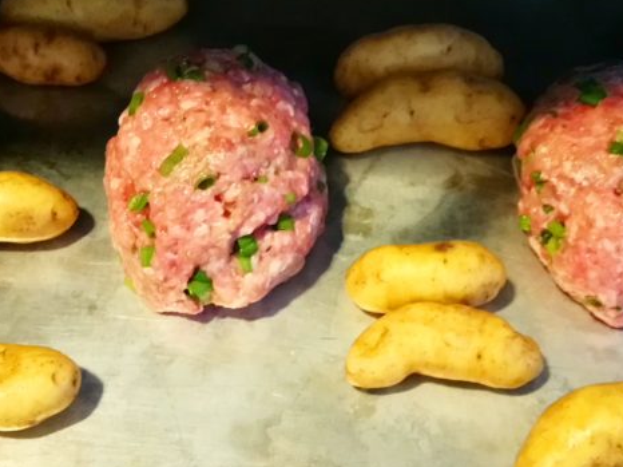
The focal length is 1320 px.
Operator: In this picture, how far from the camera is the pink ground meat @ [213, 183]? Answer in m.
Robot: 0.478 m.
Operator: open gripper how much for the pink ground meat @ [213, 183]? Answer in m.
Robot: 0.083 m.
